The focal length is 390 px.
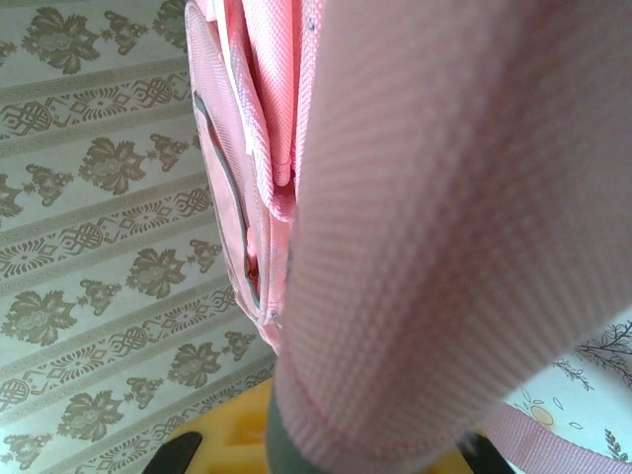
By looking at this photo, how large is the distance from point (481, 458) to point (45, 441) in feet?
1.899

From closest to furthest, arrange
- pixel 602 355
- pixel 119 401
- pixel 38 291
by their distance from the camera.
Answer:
pixel 602 355, pixel 38 291, pixel 119 401

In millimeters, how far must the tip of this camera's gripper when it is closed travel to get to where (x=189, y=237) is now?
448

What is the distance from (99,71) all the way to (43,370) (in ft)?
1.168

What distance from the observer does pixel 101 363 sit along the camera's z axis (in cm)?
47.7

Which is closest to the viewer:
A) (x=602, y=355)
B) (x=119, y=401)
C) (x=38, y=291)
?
(x=602, y=355)

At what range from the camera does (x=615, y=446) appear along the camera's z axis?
0.181 metres

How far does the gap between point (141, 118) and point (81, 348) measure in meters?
0.288

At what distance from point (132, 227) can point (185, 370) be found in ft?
0.678

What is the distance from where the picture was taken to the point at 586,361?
0.178 metres

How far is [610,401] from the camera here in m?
0.174

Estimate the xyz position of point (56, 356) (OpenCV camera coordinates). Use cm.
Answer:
(-31.2, 14.3, 45.4)

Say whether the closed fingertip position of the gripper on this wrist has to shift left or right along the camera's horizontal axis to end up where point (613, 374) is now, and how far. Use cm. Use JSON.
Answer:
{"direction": "right", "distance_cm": 12.9}

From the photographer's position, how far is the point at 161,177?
1.580 feet

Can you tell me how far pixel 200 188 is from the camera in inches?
19.84

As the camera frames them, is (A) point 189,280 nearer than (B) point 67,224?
No

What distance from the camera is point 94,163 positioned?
448 mm

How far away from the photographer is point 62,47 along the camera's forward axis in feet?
1.381

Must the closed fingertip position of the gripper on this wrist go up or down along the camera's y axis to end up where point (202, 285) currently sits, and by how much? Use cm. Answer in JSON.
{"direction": "down", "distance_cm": 3.1}

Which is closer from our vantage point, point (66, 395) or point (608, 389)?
point (608, 389)

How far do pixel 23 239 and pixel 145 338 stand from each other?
0.181 metres

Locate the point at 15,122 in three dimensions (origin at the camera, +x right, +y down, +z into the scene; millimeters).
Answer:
(-327, -123, 411)

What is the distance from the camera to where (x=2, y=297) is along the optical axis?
42.4 centimetres

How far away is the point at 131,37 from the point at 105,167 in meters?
0.156

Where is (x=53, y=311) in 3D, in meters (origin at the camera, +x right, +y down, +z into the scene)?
(-0.311, 0.088, 0.448)

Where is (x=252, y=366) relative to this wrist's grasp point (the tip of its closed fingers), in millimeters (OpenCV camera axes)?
(-100, 157, 475)

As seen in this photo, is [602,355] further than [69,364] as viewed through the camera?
No
